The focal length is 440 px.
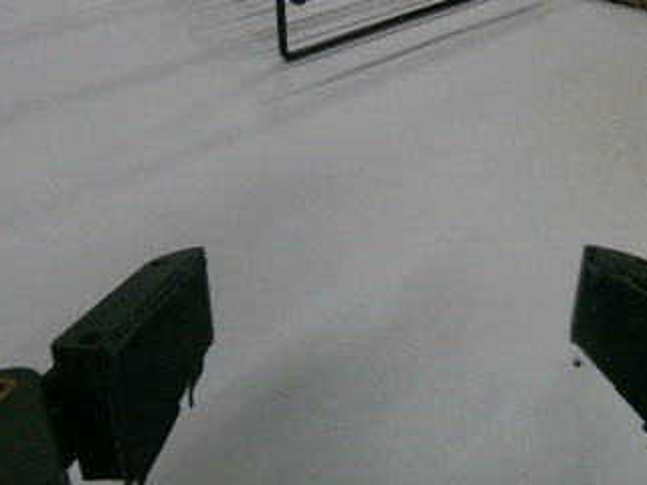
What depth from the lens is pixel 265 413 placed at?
0.414ft

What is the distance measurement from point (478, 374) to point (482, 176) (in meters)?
0.089

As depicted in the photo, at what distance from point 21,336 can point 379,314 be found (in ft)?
0.364

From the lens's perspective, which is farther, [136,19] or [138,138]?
[136,19]

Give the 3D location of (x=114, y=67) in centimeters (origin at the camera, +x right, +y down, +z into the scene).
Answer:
(-10.3, -8.6, 22.1)

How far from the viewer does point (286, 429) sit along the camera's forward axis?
0.406ft

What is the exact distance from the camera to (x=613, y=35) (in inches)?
10.44

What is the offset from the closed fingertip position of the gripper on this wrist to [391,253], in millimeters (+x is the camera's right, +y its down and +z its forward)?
(9, -3, 48)

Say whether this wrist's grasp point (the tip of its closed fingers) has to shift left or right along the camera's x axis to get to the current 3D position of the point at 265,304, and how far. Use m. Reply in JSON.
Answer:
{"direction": "left", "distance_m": 0.035}

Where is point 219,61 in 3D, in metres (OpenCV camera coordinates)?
(-0.053, -0.093, 0.228)

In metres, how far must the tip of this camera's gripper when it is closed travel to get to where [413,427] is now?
0.048

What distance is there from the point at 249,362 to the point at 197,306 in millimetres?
57

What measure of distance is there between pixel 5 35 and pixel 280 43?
14.3cm

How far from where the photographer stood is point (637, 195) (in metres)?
0.183

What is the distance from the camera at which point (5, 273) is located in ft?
0.494

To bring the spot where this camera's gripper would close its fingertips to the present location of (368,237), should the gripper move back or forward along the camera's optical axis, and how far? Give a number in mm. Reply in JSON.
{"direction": "forward", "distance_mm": 52}

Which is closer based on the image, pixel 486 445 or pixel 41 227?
pixel 486 445

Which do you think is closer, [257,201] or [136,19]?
[257,201]

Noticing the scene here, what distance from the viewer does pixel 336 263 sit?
0.516 ft

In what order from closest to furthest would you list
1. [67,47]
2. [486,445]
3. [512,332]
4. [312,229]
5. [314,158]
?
1. [486,445]
2. [512,332]
3. [312,229]
4. [314,158]
5. [67,47]

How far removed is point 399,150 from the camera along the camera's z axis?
194 millimetres

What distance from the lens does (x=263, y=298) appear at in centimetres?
14.9

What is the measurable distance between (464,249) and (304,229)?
0.199 feet

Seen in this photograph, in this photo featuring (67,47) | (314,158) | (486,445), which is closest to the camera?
(486,445)

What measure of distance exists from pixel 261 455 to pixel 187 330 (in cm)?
5.8

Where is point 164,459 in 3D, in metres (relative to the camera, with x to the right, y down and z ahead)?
(-0.042, 0.058, 0.118)

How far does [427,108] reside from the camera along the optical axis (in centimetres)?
21.3
